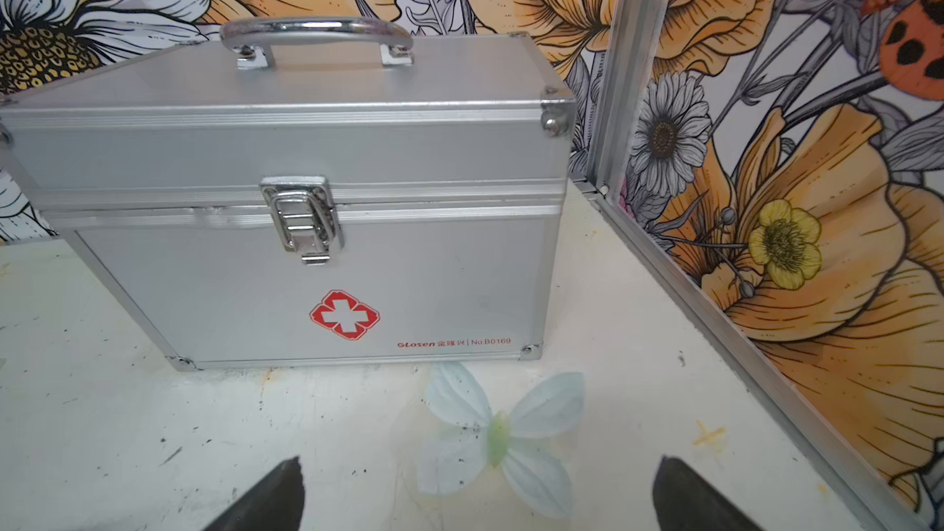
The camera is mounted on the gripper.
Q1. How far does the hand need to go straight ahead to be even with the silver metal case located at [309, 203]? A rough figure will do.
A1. 10 centimetres

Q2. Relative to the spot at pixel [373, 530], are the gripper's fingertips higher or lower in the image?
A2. higher

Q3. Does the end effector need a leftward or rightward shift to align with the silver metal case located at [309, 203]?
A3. left

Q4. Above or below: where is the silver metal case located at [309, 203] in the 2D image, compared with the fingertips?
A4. above

